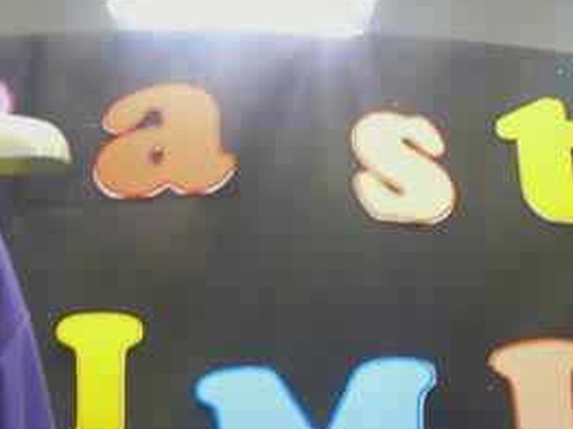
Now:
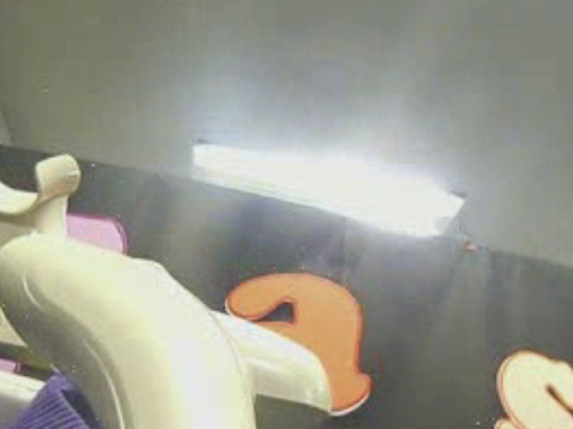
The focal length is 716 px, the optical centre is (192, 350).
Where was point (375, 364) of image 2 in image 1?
[236, 144]
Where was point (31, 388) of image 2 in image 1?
out of view
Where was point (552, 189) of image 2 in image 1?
out of view
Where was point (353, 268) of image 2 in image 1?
[208, 71]
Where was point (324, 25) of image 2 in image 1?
out of view
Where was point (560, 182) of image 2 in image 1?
out of view
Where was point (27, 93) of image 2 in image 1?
out of view
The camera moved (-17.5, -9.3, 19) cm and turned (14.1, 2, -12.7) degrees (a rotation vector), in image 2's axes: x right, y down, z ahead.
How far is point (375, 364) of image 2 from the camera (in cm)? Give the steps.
Same point in image 1: (236, 144)
Lens distortion: too large to triangulate
Depth by eye ~ 99.7 cm
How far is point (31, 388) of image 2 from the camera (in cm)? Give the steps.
Same point in image 1: out of view, so can't triangulate
Depth by eye ~ 34.8 cm
